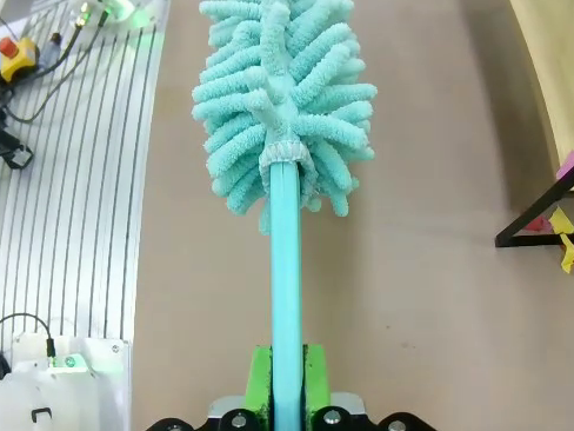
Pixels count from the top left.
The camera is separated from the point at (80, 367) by 55.4 cm.
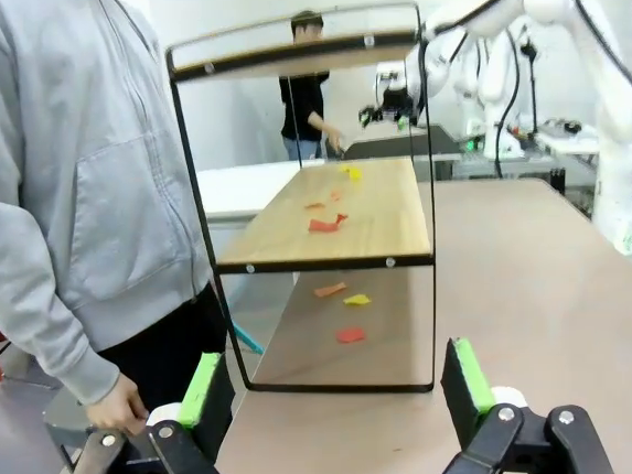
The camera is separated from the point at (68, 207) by 43.4 cm.
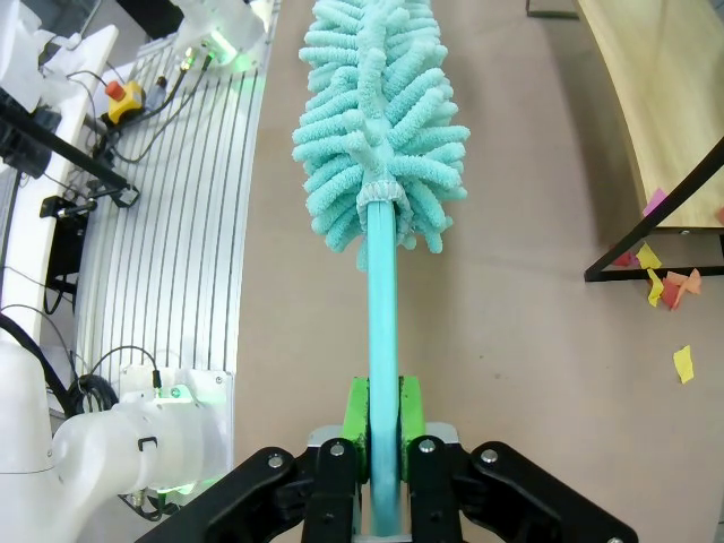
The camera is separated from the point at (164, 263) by 68.5 cm.
